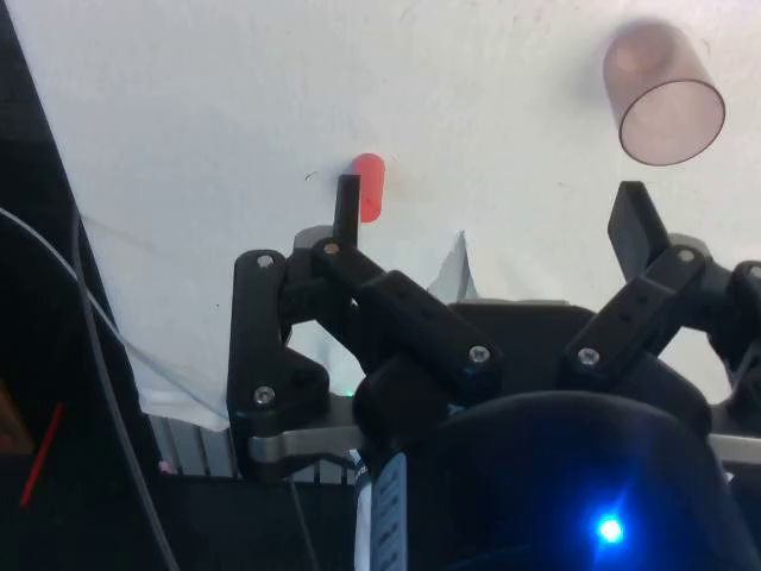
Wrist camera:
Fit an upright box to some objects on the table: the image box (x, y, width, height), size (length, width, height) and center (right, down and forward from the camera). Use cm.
1. transparent brown cup: [604, 21, 121, 144]; [6.5, 6.1, 9.1]; [19.7, -14.2, 52.3] cm

